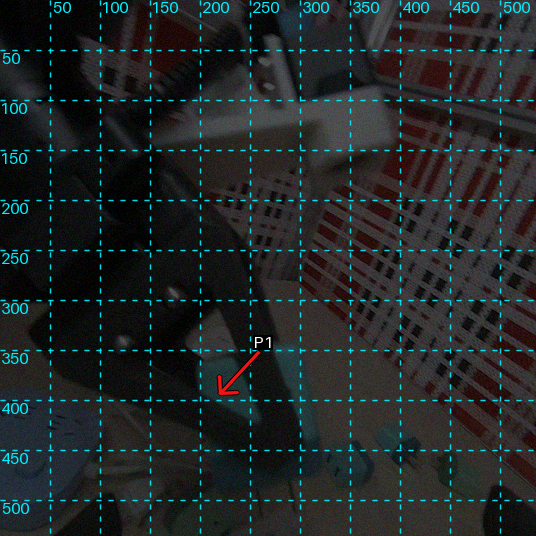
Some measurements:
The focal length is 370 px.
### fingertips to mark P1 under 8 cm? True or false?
true

